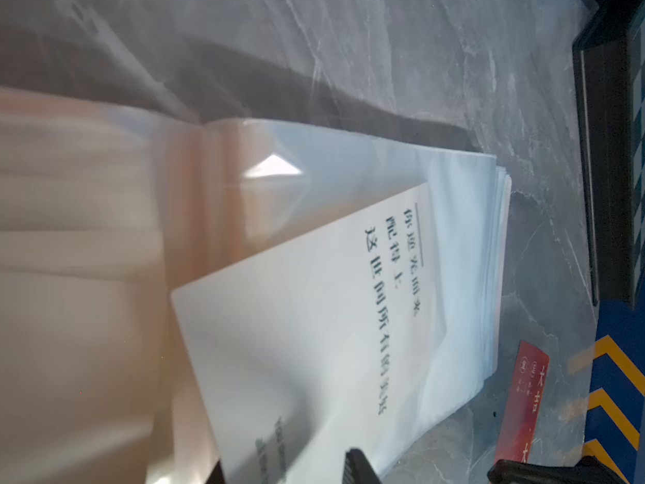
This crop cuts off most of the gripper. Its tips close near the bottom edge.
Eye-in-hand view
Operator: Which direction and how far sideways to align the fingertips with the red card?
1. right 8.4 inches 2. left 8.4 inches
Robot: 1
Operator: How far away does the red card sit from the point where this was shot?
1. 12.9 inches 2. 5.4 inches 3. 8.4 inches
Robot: 1
